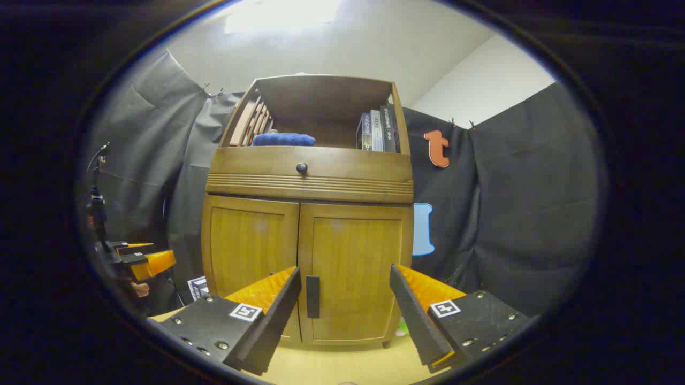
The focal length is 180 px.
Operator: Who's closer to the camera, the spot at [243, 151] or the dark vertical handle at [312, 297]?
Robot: The closer one is the dark vertical handle at [312, 297].
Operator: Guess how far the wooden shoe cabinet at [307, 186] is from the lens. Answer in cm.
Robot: 38.6 centimetres or so.
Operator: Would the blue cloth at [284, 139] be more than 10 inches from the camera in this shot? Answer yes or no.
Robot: Yes.
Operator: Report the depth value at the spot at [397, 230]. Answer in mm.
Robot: About 389 millimetres from the camera.
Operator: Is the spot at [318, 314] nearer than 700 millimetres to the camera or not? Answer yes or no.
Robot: Yes.
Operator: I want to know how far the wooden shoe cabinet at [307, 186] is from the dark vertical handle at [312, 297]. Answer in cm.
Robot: It comes to 28.9 centimetres.
